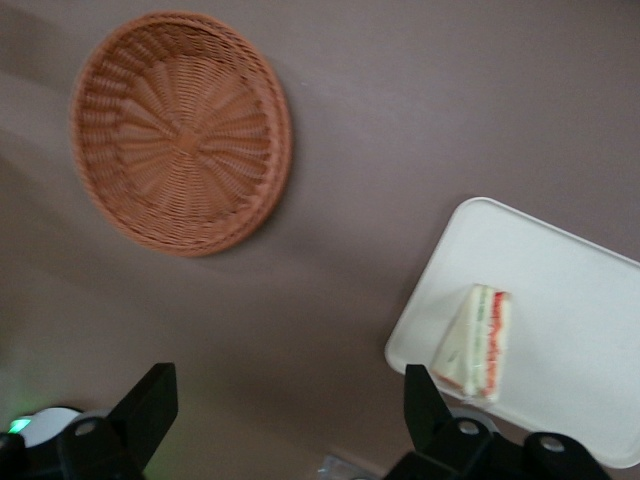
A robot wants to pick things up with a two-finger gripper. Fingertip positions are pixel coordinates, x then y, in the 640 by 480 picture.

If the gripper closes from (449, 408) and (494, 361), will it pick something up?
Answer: No

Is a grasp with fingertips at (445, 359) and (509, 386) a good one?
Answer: Yes

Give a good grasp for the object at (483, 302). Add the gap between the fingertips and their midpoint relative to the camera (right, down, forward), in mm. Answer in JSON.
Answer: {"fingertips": [[437, 376], [504, 399]], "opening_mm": 83, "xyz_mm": [178, 172, 464]}

